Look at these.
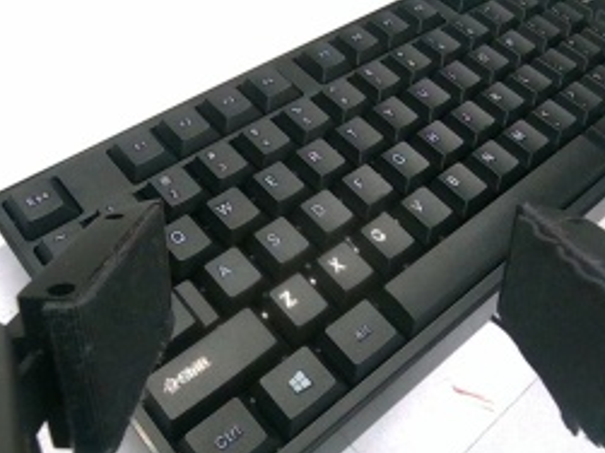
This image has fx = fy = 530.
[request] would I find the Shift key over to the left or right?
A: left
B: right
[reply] A
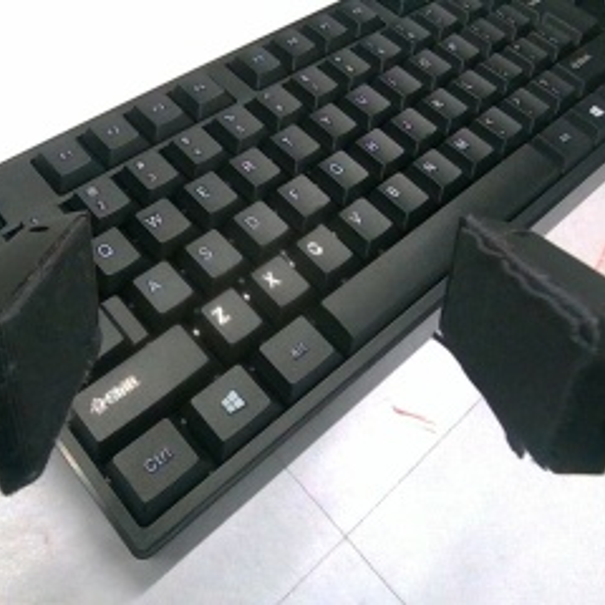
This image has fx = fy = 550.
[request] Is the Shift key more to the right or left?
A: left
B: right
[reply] A
